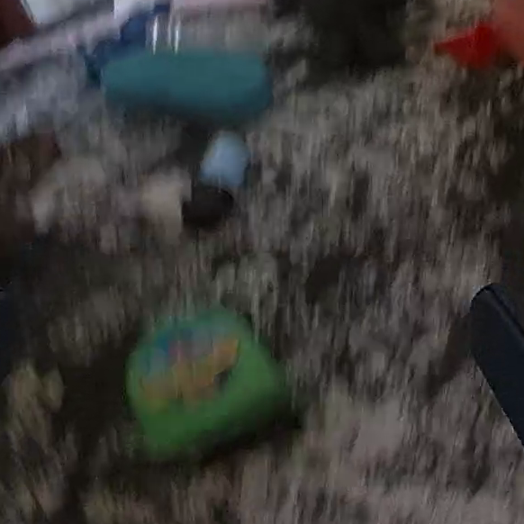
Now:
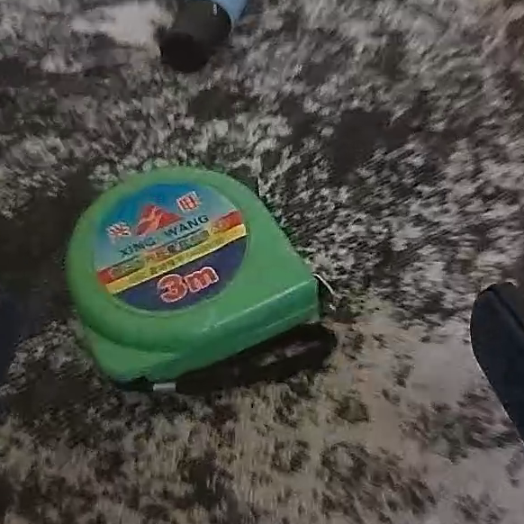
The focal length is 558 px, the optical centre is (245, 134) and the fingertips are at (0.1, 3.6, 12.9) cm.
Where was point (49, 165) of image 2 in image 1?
[113, 324]
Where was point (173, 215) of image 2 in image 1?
[191, 346]
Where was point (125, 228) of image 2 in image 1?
[161, 357]
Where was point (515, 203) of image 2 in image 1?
[446, 305]
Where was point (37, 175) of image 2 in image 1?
[105, 333]
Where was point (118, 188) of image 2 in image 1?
[158, 333]
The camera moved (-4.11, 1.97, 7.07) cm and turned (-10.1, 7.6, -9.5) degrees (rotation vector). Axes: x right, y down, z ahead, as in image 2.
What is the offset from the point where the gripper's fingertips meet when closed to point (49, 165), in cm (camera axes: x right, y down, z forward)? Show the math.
In image 1: (113, 324)
Lens distortion: too large to triangulate
Depth ≈ 18.7 cm
Right of the camera ≈ -6.9 cm
Down from the camera ≈ 1.1 cm
Offset = (right, down, depth) - fingertips = (-6.9, 1.1, 18.7) - (0.1, 3.6, 12.9) = (-7.0, -2.5, 5.8) cm
Would closing now pinch that exact spot? no
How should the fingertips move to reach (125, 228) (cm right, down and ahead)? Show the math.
In image 1: (161, 357)
Lens distortion: too large to triangulate
Depth ≈ 13.4 cm
Right of the camera = (x - centre x) · depth / focal length = (125 - 245) · 13.4 / 558 = -2.9 cm
Down from the camera = (y - centre y) · depth / focal length = (228 - 134) · 13.4 / 558 = 2.3 cm
Offset = (right, down, depth) - fingertips = (-2.9, 2.3, 13.4) - (0.1, 3.6, 12.9) = (-3.0, -1.3, 0.5) cm
Would closing now pinch that exact spot? maybe
